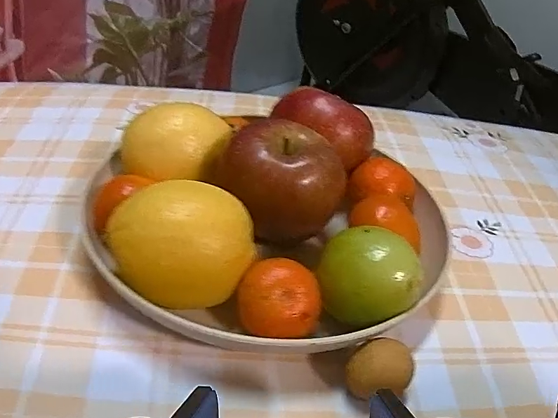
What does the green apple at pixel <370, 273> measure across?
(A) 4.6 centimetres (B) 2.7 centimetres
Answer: (A) 4.6 centimetres
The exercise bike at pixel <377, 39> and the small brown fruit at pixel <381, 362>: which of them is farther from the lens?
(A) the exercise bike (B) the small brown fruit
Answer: (A) the exercise bike
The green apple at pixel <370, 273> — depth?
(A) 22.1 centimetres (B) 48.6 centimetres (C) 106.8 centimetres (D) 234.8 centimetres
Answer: (A) 22.1 centimetres
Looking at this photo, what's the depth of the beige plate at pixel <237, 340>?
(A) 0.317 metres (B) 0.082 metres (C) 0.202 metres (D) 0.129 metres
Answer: (C) 0.202 metres
